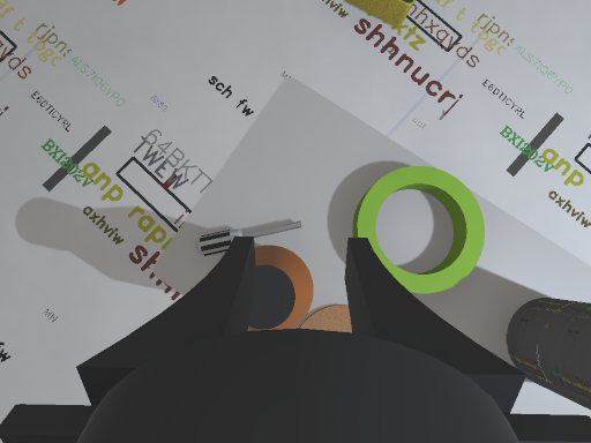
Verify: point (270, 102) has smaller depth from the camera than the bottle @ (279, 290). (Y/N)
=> N
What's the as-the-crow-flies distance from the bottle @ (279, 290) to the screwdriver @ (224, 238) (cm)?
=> 14.3 cm
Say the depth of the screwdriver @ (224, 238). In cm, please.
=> 30.3 cm
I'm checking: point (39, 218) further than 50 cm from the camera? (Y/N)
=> N
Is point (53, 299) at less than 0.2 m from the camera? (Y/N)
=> N
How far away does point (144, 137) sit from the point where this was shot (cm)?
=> 32.9 cm
